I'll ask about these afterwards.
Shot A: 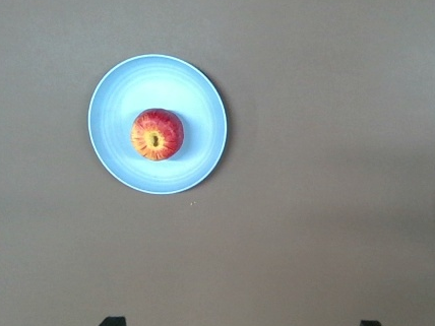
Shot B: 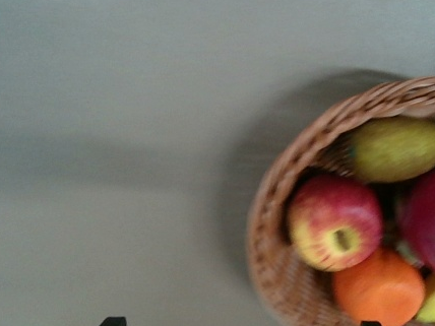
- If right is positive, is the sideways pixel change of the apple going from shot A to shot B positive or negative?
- positive
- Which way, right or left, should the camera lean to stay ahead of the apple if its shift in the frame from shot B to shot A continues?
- left
